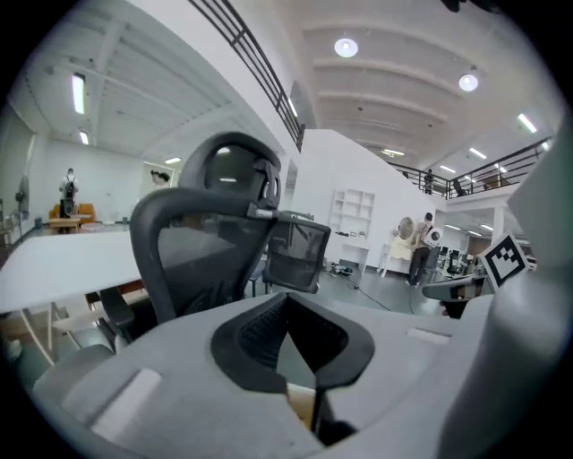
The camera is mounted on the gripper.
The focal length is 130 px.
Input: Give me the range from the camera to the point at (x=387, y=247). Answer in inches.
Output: 112.2 inches.
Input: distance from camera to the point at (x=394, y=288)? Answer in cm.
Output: 213.2 centimeters from the camera.
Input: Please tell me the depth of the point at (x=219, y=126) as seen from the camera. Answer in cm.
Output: Looks like 230.3 centimeters.
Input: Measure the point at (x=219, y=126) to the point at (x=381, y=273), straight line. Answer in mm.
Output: Looks like 4981 millimeters.
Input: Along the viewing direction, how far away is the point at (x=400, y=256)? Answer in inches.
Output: The point at (x=400, y=256) sits about 101.7 inches away.
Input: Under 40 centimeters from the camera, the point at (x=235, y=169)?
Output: yes
